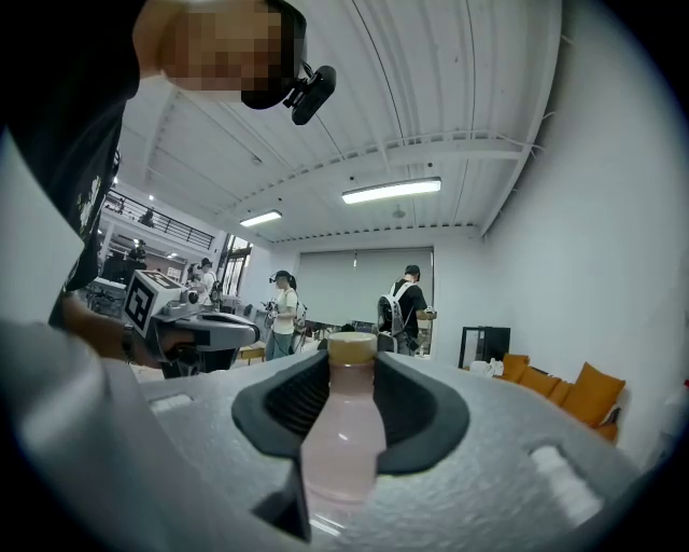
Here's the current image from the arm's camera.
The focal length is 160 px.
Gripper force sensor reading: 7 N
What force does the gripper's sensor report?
7 N
Tell me the distance from the camera to pixel (444, 153).
4.4 feet.
Distance from pixel (444, 153) to the tan cap @ (352, 348)?
6.9 feet.
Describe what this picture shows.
A fisheye view from a gripper shows a pale pink bottle with a tan cap between black jaws, with a person leaning in at the left and other people standing in a white room with orange cushions at the right.
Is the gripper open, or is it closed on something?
The gripper is closed around an object held between its black jaws.
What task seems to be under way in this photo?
Someone seems to be using a hand-held gripper to pick up or move a small bottle.
Pixel (495, 272) further away than the tan cap @ (352, 348)?
Yes.
